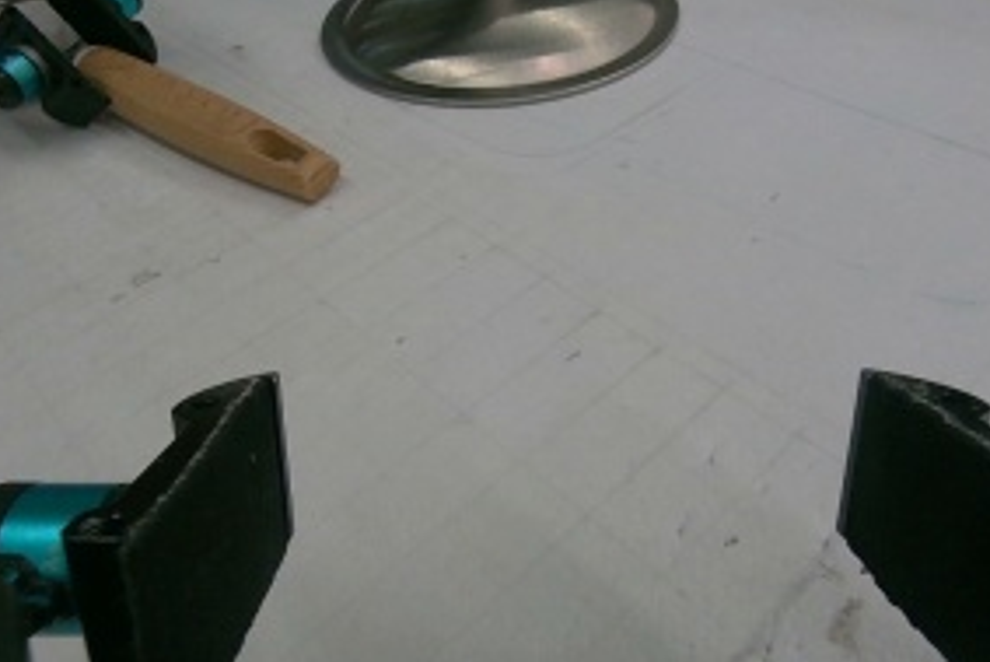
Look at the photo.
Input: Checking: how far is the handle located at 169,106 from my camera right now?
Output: 25.8 centimeters.
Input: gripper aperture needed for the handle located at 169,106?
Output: 2.2 centimeters.
